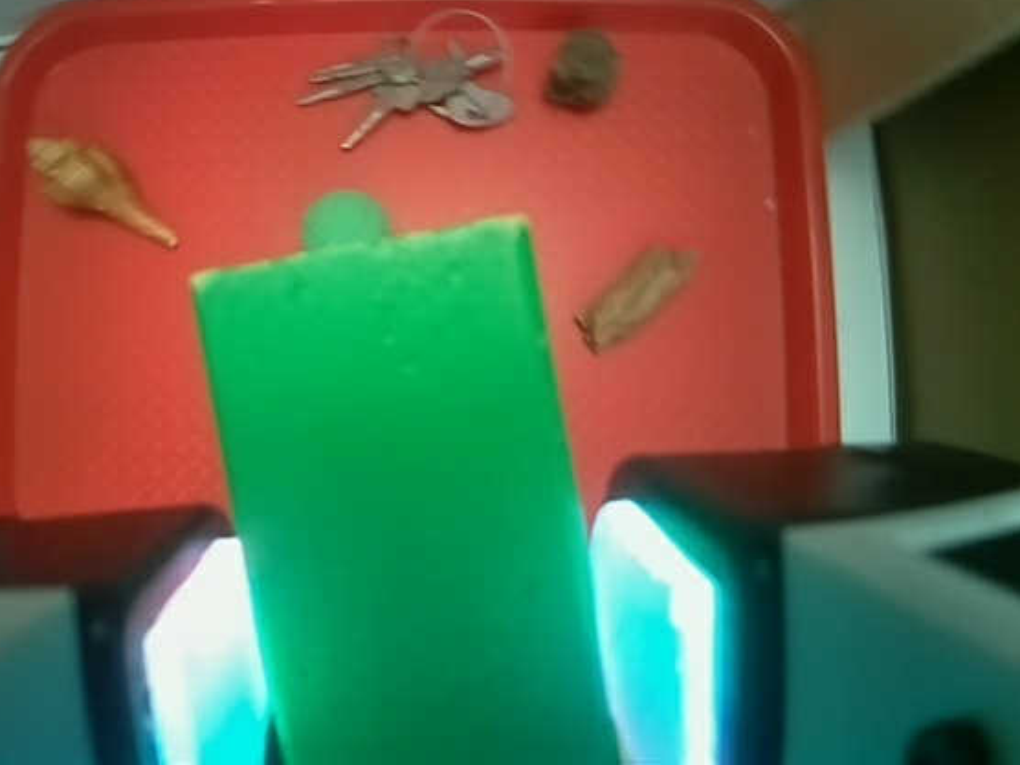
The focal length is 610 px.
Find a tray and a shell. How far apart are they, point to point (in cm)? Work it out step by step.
Tray: at (90, 417), depth ≈ 28.5 cm
Shell: at (81, 177), depth ≈ 26.8 cm
Gap across the image ≈ 11.1 cm
Depth gap = 28.5 − 26.8 = 1.7 cm
Distance = √(gap across the image² + depth gap²) = √(11.1² + 1.7²) = 11.2 cm
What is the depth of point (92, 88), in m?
0.296
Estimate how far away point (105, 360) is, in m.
0.286
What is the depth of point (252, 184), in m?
0.290
